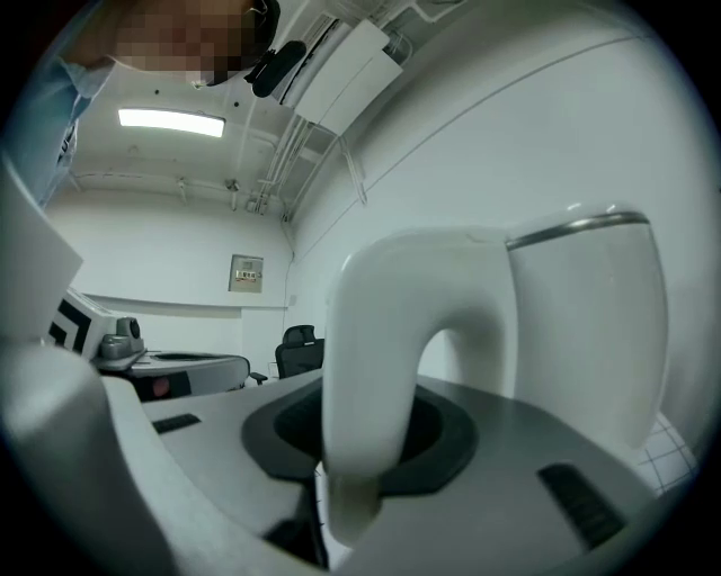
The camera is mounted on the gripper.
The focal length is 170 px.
| the spot at pixel <283, 258> z-depth (cm) | 217 |
| the spot at pixel <279, 264> depth (cm) | 213 |
| the spot at pixel <419, 214> to the spot at pixel <437, 206> straight line (cm) | 10 |
| the spot at pixel <219, 207> distance from the spot at pixel <277, 307> (cm) | 157 |
| the spot at pixel <419, 214> camera depth (cm) | 76 |
